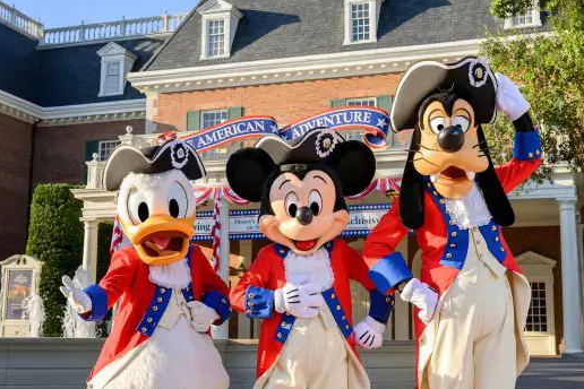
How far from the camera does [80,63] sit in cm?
2675

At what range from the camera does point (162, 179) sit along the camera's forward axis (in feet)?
15.4

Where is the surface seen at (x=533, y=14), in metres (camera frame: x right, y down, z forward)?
(6.03, -4.51, 19.00)

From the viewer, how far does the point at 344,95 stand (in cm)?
2045

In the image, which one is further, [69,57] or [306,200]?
[69,57]

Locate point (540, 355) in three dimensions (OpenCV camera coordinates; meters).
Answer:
(6.21, 4.03, 18.91)

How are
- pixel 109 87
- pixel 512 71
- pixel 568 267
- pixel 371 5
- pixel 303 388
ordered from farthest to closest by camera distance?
pixel 109 87
pixel 371 5
pixel 568 267
pixel 512 71
pixel 303 388

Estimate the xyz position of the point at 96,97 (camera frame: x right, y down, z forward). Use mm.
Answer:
(-6519, -3231, 25695)

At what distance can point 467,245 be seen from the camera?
4.28m

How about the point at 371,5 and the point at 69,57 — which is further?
the point at 69,57

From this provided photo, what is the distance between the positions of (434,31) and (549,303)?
7.63 metres

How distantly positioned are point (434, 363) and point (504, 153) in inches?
236

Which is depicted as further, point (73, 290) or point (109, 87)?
point (109, 87)

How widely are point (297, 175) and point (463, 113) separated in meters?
1.05

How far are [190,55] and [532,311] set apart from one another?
1187 cm

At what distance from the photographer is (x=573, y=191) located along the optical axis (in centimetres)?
1620

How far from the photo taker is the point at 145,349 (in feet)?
14.0

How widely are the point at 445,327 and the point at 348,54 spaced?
16.5 meters

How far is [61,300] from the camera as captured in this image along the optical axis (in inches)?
838

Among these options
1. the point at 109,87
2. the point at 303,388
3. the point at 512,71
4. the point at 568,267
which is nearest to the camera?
the point at 303,388

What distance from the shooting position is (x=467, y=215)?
437 cm

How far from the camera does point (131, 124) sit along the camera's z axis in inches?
982

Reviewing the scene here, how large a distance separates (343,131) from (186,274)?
41.8 feet
